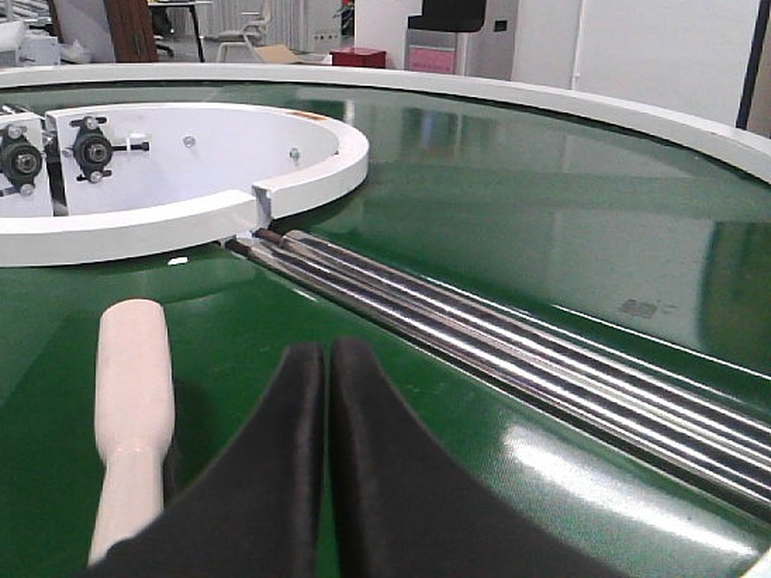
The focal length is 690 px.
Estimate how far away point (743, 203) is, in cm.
80.6
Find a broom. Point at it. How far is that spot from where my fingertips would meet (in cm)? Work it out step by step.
Where the fingertips would meet: pixel (322, 388), depth ≈ 12.0 cm
Broom: pixel (134, 397), depth ≈ 33.9 cm
Forward = object depth − fingertip depth = 33.9 − 12.0 = 21.9 cm
Right of the fingertips ≈ -9.2 cm
Down from the fingertips ≈ 5.9 cm
Total distance = √(forward² + right² + down²) = √(21.9² + (-9.2)² + 5.9²) = 24.5 cm
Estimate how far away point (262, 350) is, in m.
0.491
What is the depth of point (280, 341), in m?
0.505
